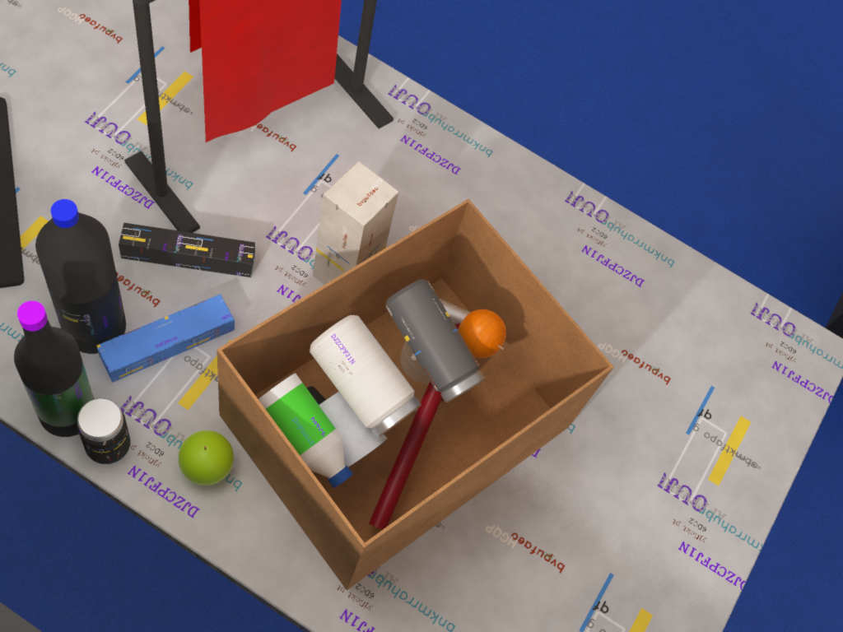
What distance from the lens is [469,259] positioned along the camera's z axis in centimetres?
157.2

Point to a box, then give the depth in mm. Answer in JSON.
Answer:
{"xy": [187, 249], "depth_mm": 1592}

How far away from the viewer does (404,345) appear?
5.151 feet

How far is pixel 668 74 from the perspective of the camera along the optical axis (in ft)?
9.973

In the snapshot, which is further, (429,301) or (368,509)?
(368,509)

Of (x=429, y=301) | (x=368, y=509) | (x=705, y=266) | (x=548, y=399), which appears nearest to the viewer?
(x=429, y=301)

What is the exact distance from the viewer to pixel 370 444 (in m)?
1.396

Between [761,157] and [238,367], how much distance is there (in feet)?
6.498

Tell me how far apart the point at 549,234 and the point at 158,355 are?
2.082 ft

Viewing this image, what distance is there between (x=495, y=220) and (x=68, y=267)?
68.7 centimetres

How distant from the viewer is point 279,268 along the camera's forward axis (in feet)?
5.410

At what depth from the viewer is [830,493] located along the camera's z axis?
254.6cm

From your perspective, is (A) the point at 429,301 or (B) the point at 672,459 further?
(B) the point at 672,459

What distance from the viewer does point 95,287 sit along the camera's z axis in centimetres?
138.8

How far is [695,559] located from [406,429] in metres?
0.443

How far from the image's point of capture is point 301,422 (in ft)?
4.401

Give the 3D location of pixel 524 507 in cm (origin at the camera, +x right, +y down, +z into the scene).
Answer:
(14.4, 26.7, 154.0)

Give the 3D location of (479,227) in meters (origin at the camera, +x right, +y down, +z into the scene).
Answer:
(0.079, -0.120, 1.499)
